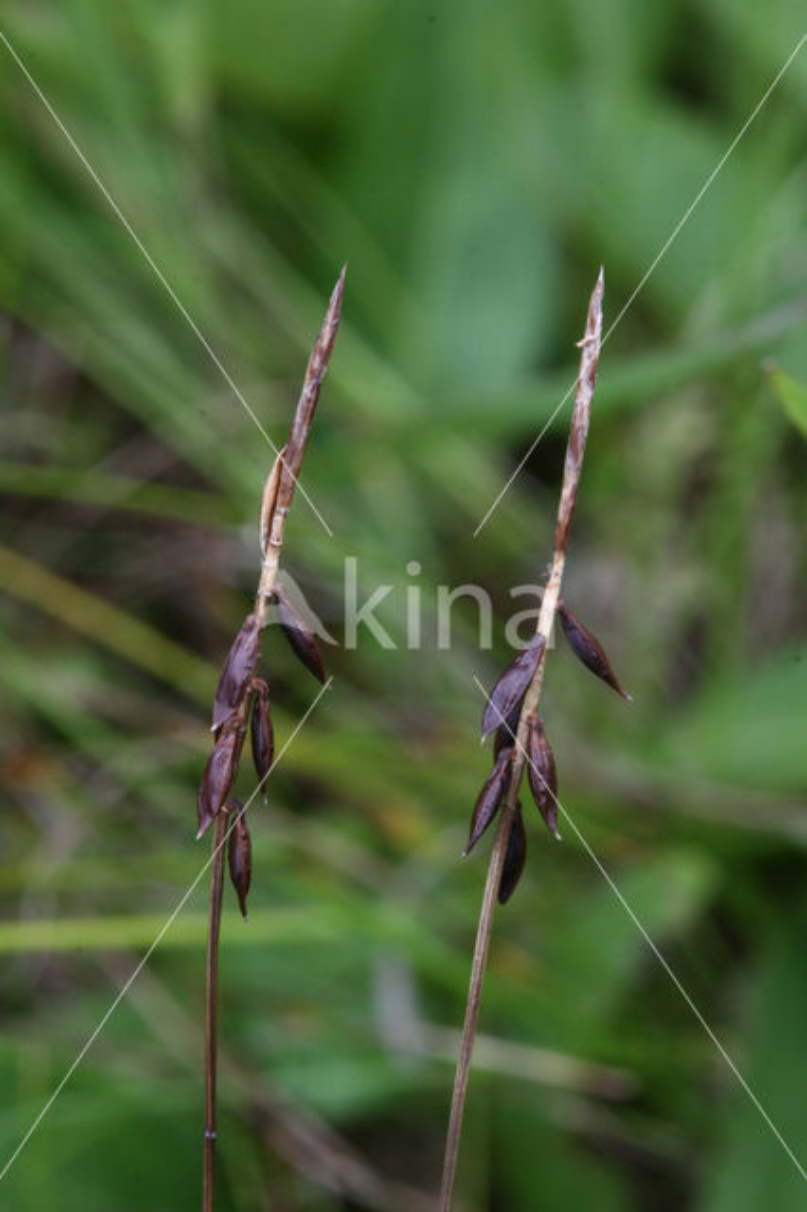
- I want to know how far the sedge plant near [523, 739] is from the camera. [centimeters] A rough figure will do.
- Approximately 8 centimeters.
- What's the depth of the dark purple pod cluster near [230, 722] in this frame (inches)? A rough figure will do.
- The depth is 3 inches.
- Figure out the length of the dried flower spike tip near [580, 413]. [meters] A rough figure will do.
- Around 0.01 meters, longest side.
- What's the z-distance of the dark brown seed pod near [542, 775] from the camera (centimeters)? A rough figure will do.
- Roughly 8 centimeters.
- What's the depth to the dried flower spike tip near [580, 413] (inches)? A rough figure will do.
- The camera is 3 inches from the dried flower spike tip near [580, 413].
